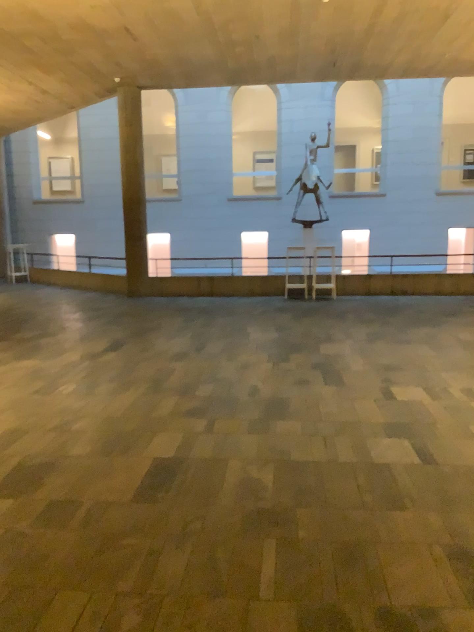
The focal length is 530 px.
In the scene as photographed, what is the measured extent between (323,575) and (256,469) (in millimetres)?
1083

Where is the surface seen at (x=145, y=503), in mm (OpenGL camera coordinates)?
(-514, -1108, -3012)

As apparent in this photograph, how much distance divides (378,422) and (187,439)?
1.52m

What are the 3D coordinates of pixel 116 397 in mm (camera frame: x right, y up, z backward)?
(-1103, -813, -4863)

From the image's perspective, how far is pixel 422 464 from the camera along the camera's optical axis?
3473 mm

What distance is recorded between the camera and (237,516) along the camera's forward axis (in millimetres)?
2875

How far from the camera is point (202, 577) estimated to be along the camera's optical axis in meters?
2.37

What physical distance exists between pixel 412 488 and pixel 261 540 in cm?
105

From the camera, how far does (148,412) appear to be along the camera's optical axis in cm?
448

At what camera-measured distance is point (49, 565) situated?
2.47 metres

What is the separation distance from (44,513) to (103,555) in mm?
565

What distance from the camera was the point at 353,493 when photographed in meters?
3.10

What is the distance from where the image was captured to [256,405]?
465 cm

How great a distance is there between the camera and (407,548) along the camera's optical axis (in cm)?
258

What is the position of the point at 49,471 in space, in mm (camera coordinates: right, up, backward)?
(-1208, -1051, -3424)

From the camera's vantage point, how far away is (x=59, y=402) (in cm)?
475
